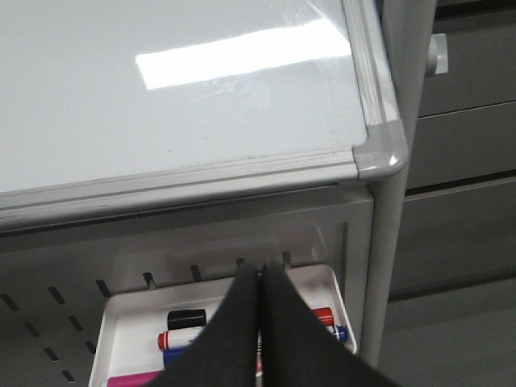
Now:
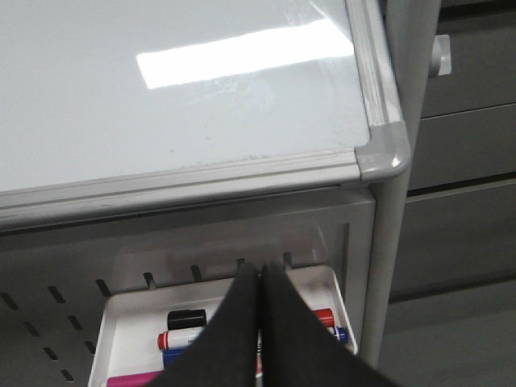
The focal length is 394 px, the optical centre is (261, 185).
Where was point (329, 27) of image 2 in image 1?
[326, 26]
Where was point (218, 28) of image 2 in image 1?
[215, 29]
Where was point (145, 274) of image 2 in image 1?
[145, 274]
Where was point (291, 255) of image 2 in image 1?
[290, 255]
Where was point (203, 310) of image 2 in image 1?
[203, 310]
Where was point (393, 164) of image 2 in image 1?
[391, 163]
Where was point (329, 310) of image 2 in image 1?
[328, 309]
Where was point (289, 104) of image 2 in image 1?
[287, 104]
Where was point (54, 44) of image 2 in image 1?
[52, 46]
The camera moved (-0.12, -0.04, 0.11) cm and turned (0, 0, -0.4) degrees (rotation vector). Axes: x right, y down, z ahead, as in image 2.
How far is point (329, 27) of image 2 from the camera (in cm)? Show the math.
In image 1: (326, 26)
Lens distortion: small
Without the rotation = (326, 26) rotated by (0, 0, 0.4) degrees = (327, 26)
Parallax in x = 327 − 329 = -2 px, too small to triangulate
Depth ≈ 25.0 cm
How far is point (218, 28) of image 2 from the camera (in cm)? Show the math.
In image 1: (215, 29)
Lens distortion: small
Without the rotation = (215, 29) rotated by (0, 0, 0.4) degrees = (216, 29)
Parallax in x = 216 − 218 = -2 px, too small to triangulate
Depth ≈ 25.2 cm
